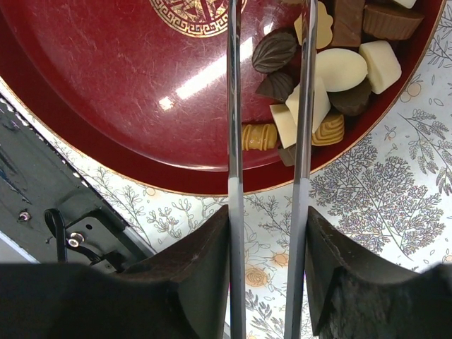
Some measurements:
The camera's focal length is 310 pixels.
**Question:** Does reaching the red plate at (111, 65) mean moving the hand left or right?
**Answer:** left

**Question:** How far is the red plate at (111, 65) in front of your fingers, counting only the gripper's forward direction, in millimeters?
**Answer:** 123 mm

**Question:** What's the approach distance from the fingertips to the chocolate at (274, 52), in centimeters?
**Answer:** 10.7 cm

